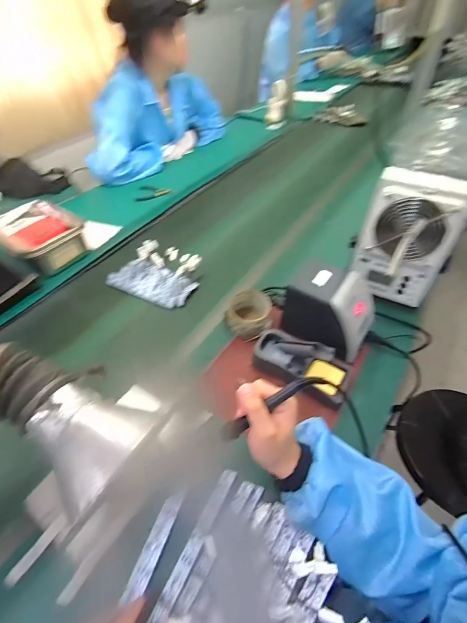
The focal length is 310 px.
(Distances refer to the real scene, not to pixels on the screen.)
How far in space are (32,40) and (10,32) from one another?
0.108 metres

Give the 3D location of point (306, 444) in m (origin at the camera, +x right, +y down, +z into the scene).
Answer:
(0.098, 0.179, 0.420)

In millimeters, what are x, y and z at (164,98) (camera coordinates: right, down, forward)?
(-258, -790, 1157)

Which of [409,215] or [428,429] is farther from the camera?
[428,429]

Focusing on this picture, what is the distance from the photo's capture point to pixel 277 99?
1.489 metres

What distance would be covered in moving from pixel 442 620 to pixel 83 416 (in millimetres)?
431

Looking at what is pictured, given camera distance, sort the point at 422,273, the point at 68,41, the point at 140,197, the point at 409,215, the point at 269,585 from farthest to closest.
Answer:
the point at 68,41, the point at 140,197, the point at 422,273, the point at 409,215, the point at 269,585

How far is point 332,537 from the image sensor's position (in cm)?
37.7

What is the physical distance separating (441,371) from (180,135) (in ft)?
5.473

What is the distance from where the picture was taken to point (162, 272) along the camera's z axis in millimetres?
738

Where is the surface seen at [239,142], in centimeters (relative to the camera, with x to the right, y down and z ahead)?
(2.6, -75.6, 139.9)

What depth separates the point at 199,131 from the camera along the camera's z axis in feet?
4.513

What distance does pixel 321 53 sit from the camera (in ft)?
6.665

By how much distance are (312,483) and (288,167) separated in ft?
3.402

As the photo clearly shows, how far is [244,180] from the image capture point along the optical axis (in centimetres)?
111.4

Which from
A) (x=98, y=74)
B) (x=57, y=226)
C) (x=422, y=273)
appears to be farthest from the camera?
(x=98, y=74)

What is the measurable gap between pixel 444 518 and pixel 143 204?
3.763ft

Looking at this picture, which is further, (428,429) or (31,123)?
(31,123)

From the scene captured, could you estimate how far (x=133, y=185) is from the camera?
1.181 meters

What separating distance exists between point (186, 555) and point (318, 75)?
2669 mm

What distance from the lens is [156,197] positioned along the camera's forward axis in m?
1.021

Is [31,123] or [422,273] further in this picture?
[31,123]

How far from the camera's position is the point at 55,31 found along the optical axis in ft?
6.121
